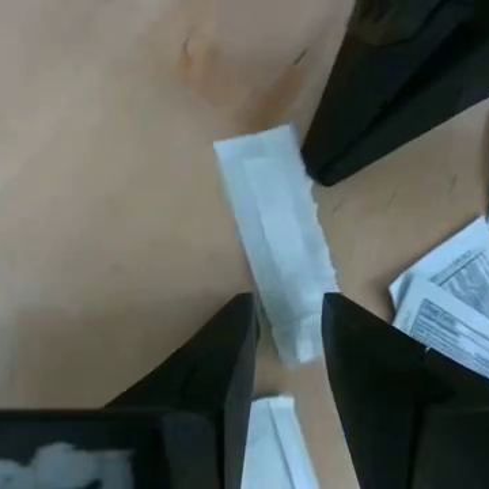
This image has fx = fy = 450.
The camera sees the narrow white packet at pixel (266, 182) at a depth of 12cm.
